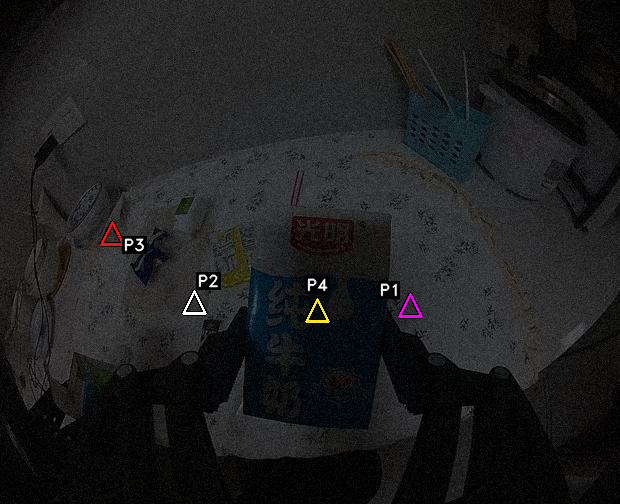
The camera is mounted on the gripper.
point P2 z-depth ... 31.0 cm
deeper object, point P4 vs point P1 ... point P1
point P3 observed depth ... 38.2 cm
